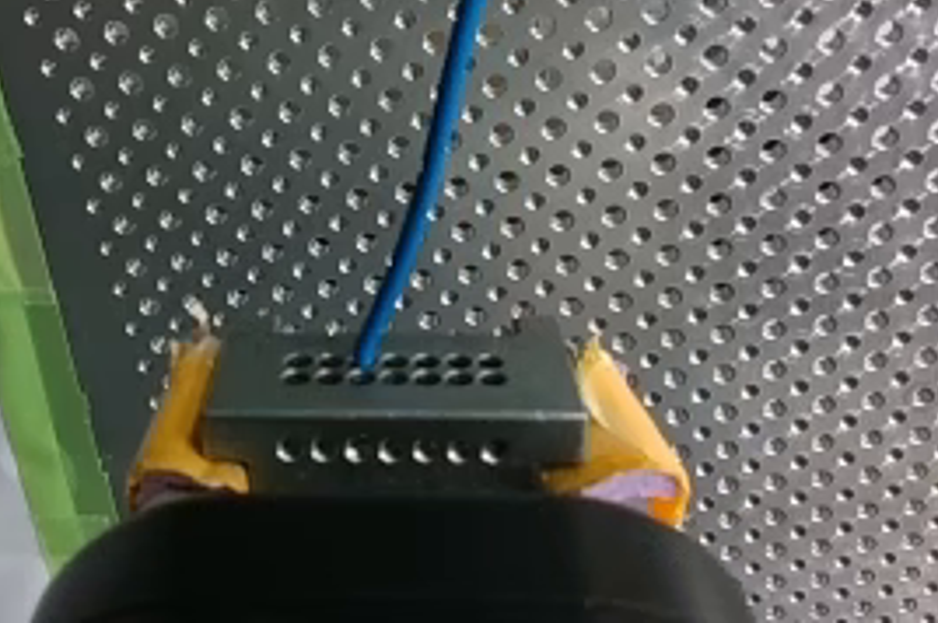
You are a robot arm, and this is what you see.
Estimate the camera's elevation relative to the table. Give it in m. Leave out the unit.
0.38
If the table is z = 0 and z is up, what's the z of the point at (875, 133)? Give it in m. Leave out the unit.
0.00
